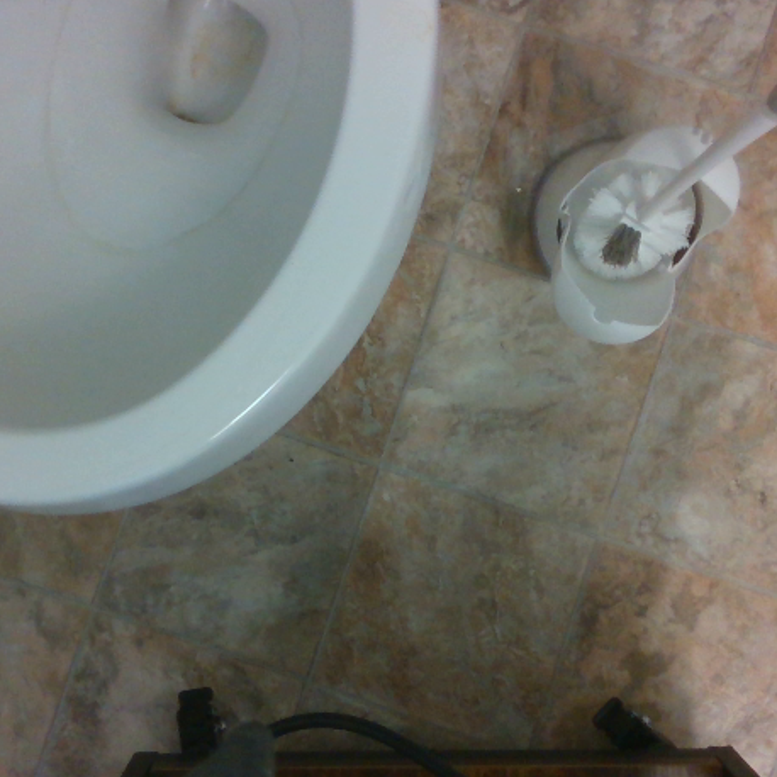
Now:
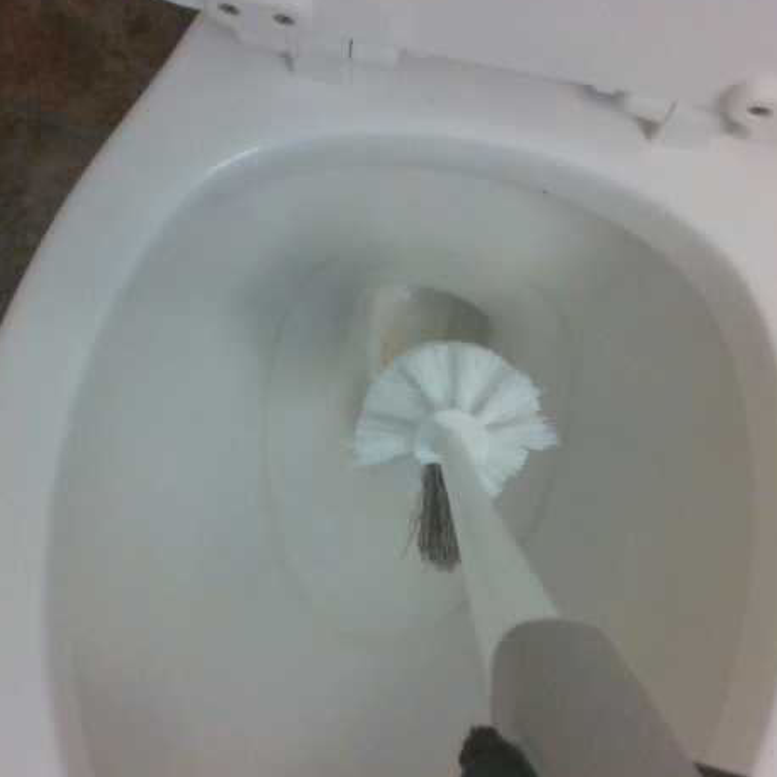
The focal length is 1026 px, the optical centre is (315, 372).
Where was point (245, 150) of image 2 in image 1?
out of view
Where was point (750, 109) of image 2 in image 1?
out of view
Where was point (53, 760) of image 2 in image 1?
out of view
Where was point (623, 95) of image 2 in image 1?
out of view
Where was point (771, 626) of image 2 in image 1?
[310, 185]
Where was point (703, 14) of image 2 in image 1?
out of view
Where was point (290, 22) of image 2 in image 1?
out of view
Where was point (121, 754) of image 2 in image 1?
out of view
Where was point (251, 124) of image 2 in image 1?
out of view
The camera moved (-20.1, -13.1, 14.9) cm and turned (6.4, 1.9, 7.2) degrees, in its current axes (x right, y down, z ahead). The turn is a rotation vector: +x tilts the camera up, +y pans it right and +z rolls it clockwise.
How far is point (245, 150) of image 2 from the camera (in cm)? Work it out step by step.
Same point in image 1: out of view, so can't triangulate
Depth by eye ~ 41.4 cm
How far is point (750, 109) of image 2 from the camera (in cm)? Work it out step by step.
Same point in image 1: out of view, so can't triangulate
Depth by eye ~ 34.8 cm
